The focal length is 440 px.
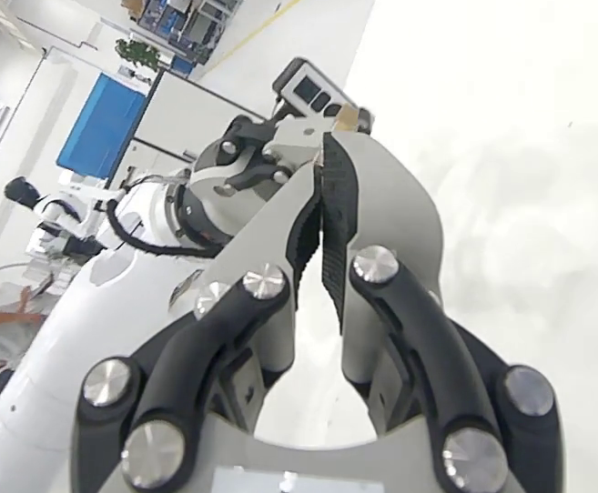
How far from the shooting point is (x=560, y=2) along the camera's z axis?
0.968 feet

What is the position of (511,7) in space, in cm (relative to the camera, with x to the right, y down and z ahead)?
(18.3, -20.2, 33.7)

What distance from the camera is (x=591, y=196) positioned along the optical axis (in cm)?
25.1

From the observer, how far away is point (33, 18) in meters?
5.341

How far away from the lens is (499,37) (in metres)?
0.342

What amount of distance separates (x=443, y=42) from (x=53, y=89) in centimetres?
659.5

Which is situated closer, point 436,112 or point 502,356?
point 502,356

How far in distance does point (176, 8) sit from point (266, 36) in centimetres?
191.8

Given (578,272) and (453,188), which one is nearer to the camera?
(578,272)

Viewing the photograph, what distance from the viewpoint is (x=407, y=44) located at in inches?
18.25

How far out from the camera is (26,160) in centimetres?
565.1

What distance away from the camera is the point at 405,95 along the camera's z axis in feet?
1.445

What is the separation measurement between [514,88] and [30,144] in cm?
667.6

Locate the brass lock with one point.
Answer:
(351,120)

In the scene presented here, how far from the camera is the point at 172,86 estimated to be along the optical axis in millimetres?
1919

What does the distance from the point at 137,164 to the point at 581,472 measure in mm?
1948

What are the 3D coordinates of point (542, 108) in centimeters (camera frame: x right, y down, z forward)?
(17.3, -9.6, 29.2)

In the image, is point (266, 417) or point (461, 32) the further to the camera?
point (266, 417)
